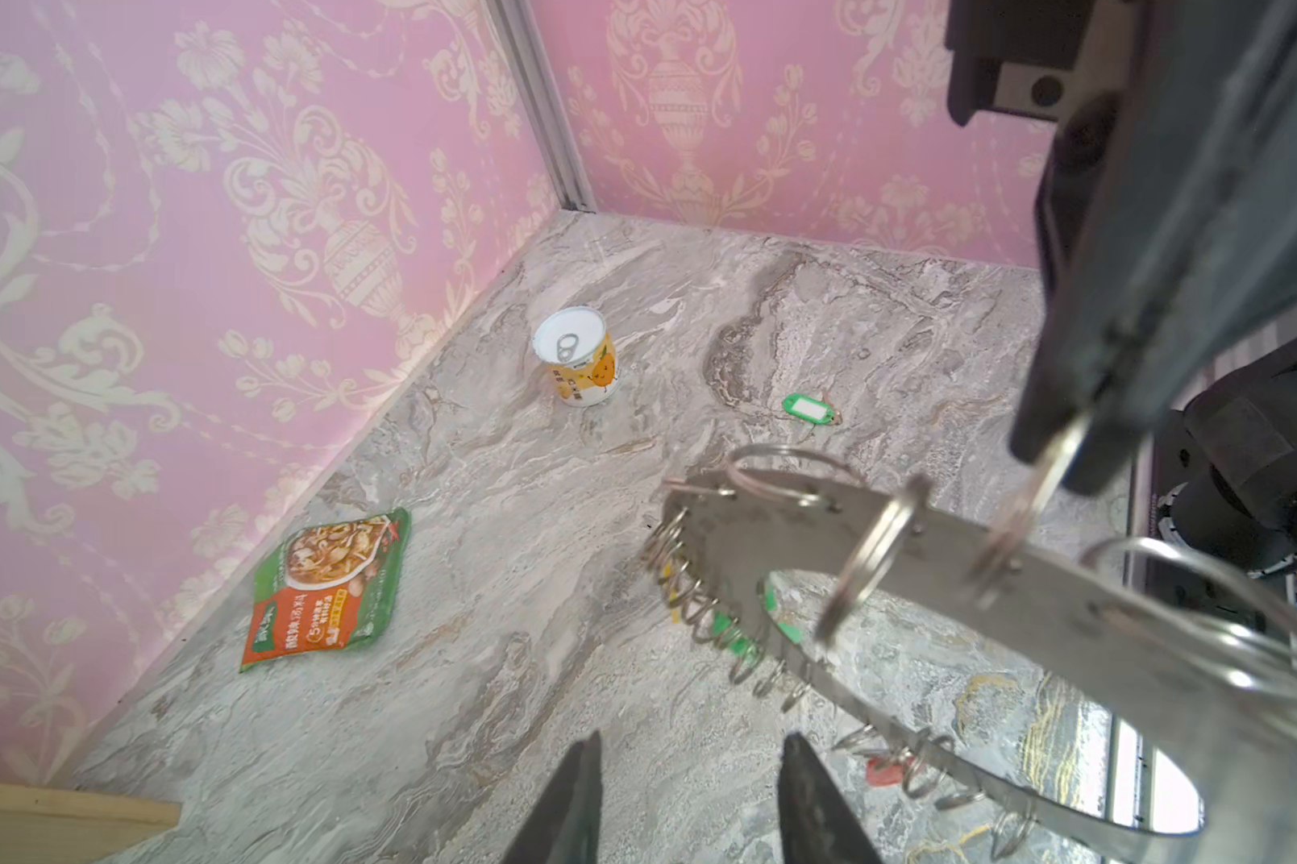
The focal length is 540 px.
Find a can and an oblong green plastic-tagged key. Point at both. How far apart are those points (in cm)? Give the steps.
Can: at (575, 346), depth ~ 53.1 cm
Oblong green plastic-tagged key: at (805, 407), depth ~ 51.1 cm
Offset across the image ~ 22.8 cm
Depth offset = 53.1 - 51.1 = 2.0 cm
Straight-line distance = sqrt(offset across the image**2 + depth offset**2) = sqrt(22.8**2 + 2.0**2) = 22.9 cm
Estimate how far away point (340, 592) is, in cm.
48.5
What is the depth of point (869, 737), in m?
0.350
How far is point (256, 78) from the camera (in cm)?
47.3
